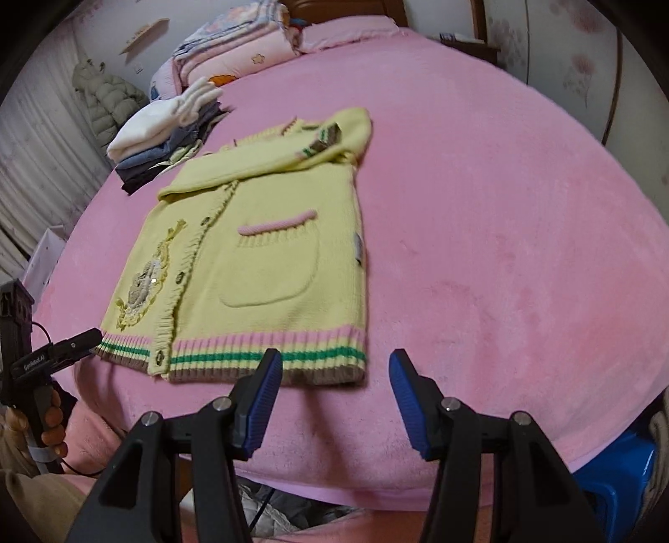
(1) Compare the depth of pixel column 514, row 252 and the pink bed located at column 501, row 208; which is closer to the camera?
[1] the pink bed located at column 501, row 208
[2] pixel column 514, row 252
Solution: [2] pixel column 514, row 252
(2) So how far away from us is pixel column 223, row 168 in this picture?
[1] 19.8 cm
[2] 30.6 cm
Solution: [2] 30.6 cm
(3) Tell me the distance between the camera and pixel column 293, row 378.
[1] 29.9 cm
[2] 14.1 cm
[3] 63.5 cm
[4] 134.8 cm
Solution: [2] 14.1 cm
(4) Any idea how far the pink bed located at column 501, row 208 is from pixel column 293, row 378?
[1] 20.2 cm
[2] 28.4 cm
Solution: [1] 20.2 cm
(5) What distance separates pixel column 239, row 165 from the camera?
[1] 52.6 cm
[2] 29.6 cm
Solution: [2] 29.6 cm
(6) does pixel column 503, row 237 sit further than 7 cm away from the lens
[1] Yes
[2] No
Solution: [1] Yes
(7) What's the camera's distance to pixel column 490, row 421?
[1] 6.7 cm
[2] 10.4 cm
[3] 4.3 cm
[4] 2.7 cm
Solution: [1] 6.7 cm
(8) Tell me the distance from the viewpoint to pixel column 298, row 476.
[1] 19.9 cm
[2] 11.7 cm
Solution: [2] 11.7 cm
